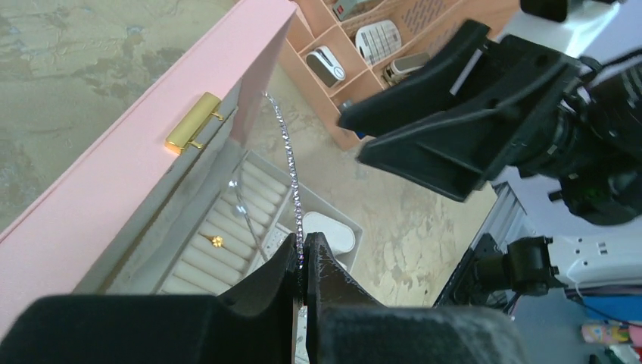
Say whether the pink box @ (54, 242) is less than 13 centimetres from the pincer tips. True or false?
True.
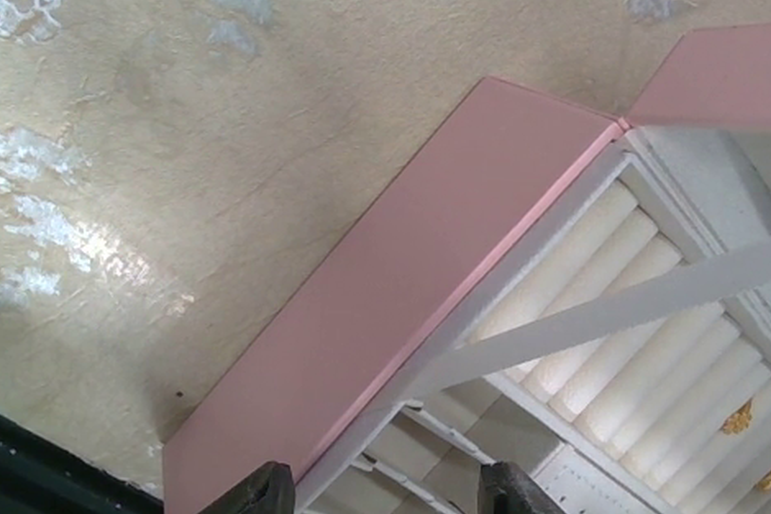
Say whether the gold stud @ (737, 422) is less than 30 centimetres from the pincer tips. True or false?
True.
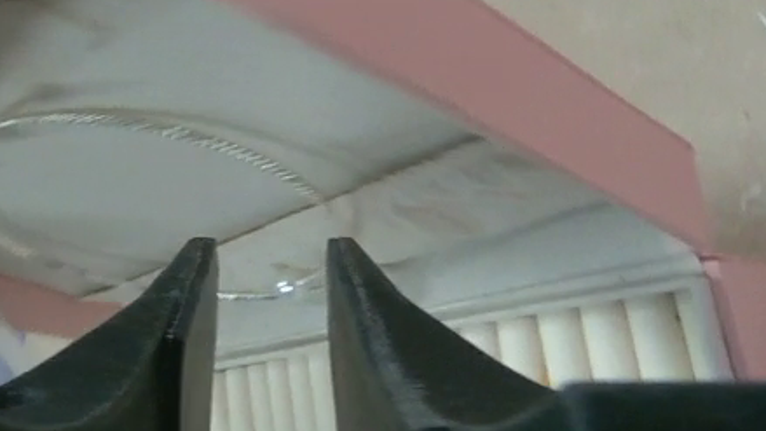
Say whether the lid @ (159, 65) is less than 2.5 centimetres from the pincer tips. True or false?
False.
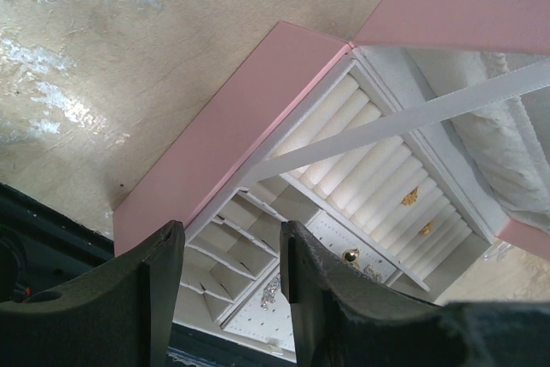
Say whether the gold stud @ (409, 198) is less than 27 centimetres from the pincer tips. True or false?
True.
